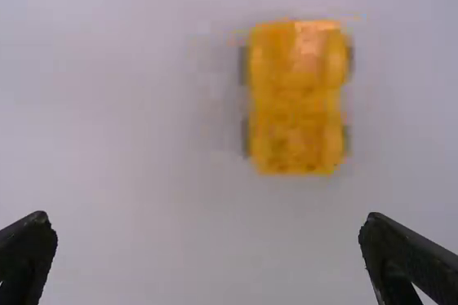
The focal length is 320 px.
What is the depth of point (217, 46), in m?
0.20
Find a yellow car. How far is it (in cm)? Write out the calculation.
Pixel: (296, 97)
Opposite edges: (296, 20), (296, 174)
Apparent size = 174 - 20 = 154 px
Physical size ≈ 8.9 cm
Depth = focal length · physical size / apparent size = 320 · 8.9 / 154 = 18.5 cm
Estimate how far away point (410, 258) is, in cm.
7.3
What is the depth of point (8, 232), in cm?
7.7
